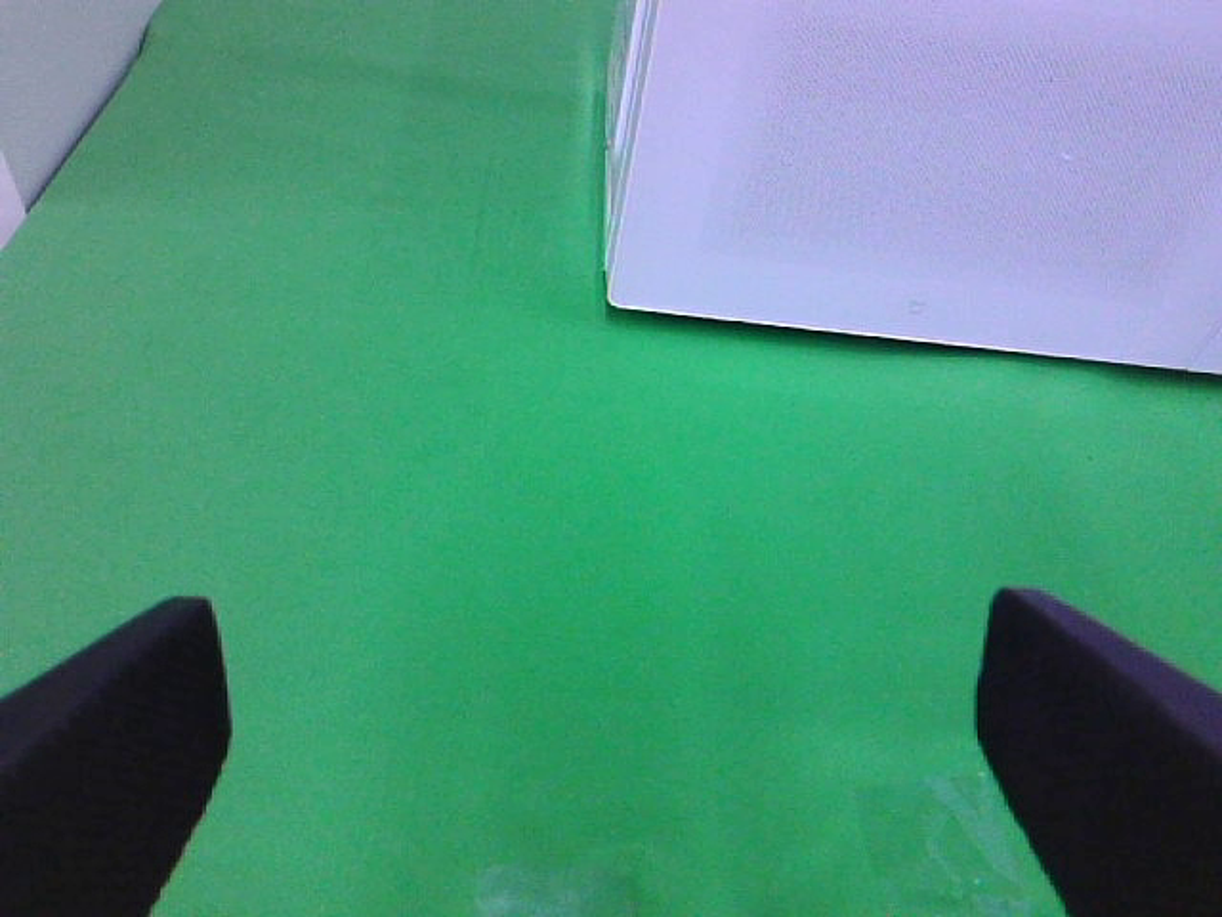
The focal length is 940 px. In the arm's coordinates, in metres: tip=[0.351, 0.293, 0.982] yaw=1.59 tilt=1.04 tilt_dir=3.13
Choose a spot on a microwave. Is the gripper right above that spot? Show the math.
Microwave: pixel (917, 170)
Where the gripper would land: below the picture
Error right in the picture ≈ 0.160 m
Error up in the picture ≈ 0.323 m
Picture right, in the arm's axes = (cos(yaw), sin(yaw)) = (cos(1.59), sin(1.59)) = (-0.019, 1.000)
Picture up, in the arm's axes = (-sin(yaw), cos(yaw)) = (-1.000, -0.019)
Move = error right × picture right + error up × picture up = 0.160 × (-0.019, 1.000) + 0.323 × (-1.000, -0.019) = (-0.326, 0.154) m
New position = tip + move = (0.351, 0.293) + (-0.326, 0.154) = (0.025, 0.447) m
Distance to move = √((-0.326)² + 0.154²) = 0.361 m
Lined up (within 0.02 m)? 0.361 ≥ 0.02, so no
